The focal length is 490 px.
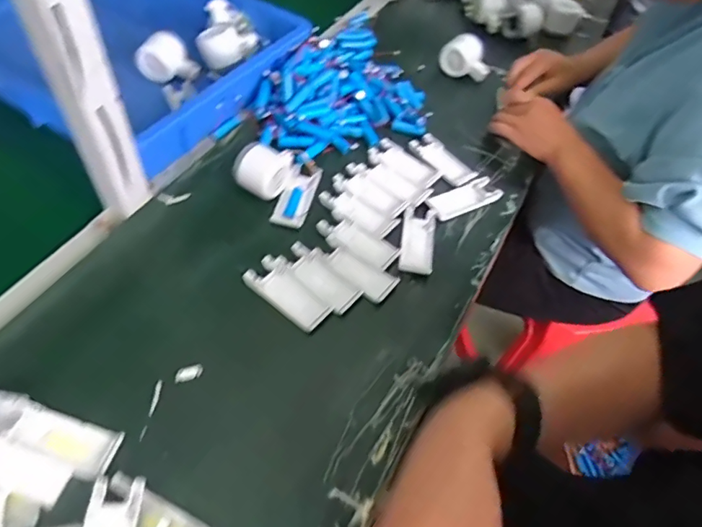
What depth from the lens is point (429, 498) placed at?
277 millimetres

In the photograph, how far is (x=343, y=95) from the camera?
767 millimetres

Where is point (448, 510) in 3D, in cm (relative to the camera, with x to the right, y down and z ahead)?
(5.5, 13.9, 27.5)

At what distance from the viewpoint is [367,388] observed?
51.2 cm

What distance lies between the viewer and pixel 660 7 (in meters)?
0.661

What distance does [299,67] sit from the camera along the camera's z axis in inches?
28.30

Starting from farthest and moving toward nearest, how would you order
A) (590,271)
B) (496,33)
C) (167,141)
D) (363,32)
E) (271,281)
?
(496,33) > (363,32) > (590,271) > (167,141) > (271,281)

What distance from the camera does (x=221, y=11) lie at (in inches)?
31.17

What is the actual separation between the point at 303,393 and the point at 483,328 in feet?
3.239

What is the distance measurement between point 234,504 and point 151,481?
0.249 feet

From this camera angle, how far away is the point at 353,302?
1.834 feet

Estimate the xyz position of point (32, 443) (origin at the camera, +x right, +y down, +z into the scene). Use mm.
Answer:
(-268, 151, 409)

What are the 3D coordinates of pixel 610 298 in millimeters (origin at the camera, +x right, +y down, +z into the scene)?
(434, 59, 818)

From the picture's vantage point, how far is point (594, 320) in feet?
2.855

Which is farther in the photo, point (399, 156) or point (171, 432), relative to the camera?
point (399, 156)

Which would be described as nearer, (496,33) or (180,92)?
(180,92)

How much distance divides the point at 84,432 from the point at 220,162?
374 millimetres

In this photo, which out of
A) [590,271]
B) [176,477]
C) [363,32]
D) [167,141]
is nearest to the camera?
[176,477]

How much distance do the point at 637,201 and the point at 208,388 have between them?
0.533 m

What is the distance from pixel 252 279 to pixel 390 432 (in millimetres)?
227

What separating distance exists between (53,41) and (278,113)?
13.34 inches

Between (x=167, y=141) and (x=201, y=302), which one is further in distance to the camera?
(x=167, y=141)

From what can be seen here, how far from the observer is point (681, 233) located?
21.35 inches
